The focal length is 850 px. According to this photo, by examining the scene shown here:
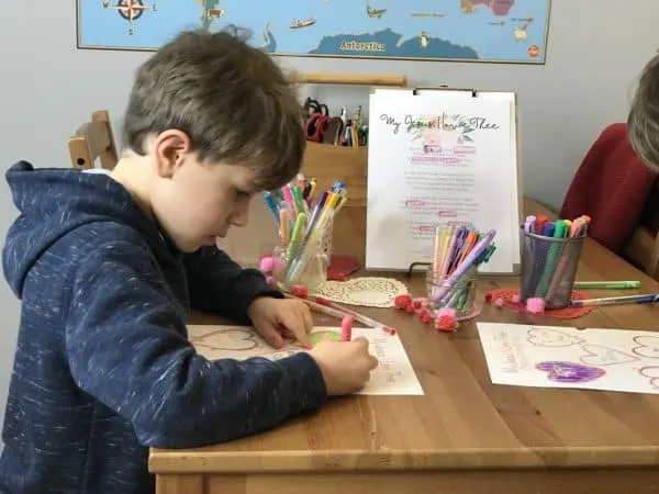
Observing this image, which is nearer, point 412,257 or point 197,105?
point 197,105

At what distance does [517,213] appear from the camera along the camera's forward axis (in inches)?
54.2

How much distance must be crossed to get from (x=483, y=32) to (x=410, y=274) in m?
0.78

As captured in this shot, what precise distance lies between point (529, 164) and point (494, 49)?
287 millimetres

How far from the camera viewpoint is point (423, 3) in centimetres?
186

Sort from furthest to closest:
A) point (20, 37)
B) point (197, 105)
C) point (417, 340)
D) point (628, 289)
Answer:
point (20, 37)
point (628, 289)
point (417, 340)
point (197, 105)

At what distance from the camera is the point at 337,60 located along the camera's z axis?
1878 millimetres

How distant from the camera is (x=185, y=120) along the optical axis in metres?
0.91

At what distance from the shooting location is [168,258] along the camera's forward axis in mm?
1008

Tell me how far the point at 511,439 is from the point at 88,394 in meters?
0.45

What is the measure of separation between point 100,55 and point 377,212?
819 mm

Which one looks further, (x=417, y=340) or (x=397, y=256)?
(x=397, y=256)

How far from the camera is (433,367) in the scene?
98 cm

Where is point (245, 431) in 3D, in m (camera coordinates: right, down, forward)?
(-0.08, 0.17, 0.79)

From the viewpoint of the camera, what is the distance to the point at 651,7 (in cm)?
193

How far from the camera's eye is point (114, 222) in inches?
35.4

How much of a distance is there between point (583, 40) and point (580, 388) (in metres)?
1.21

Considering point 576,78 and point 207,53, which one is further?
point 576,78

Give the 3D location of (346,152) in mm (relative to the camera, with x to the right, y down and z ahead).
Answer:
(34, -187, 1671)

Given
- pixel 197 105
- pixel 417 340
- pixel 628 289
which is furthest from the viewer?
pixel 628 289

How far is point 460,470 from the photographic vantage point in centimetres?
81

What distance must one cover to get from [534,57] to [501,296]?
872 mm

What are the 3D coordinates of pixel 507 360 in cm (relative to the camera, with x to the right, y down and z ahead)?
(21, 14, 101)
